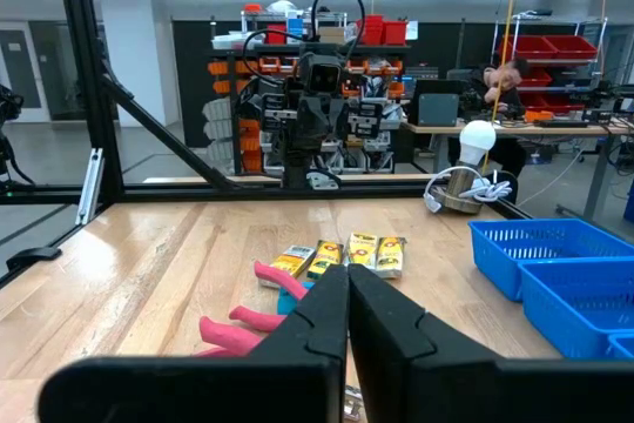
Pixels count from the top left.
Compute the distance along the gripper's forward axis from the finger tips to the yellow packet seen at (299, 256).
14 in

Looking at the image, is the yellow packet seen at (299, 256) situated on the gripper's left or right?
left

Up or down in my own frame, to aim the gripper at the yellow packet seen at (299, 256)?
down

